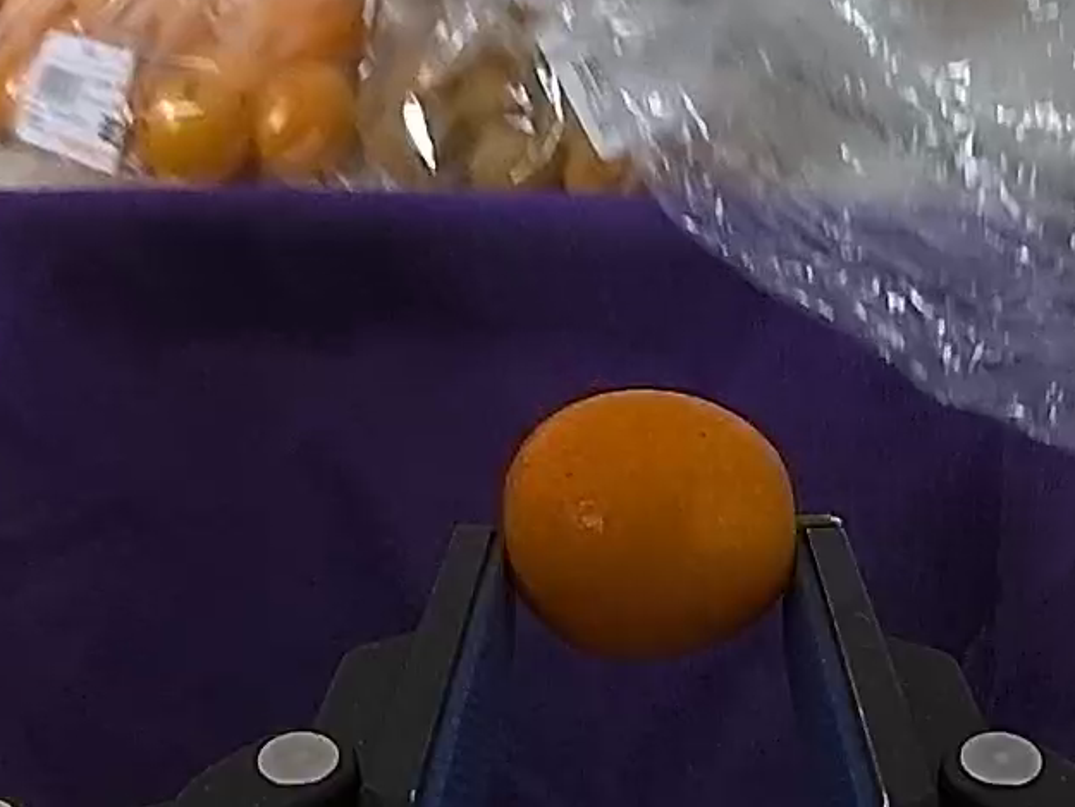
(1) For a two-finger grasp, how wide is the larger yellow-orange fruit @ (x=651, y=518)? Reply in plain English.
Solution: Just about 3.2 cm.
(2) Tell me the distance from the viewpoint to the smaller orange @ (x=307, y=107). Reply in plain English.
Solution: The depth is 28.7 cm.
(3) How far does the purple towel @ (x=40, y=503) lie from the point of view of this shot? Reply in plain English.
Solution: Around 21.5 cm.
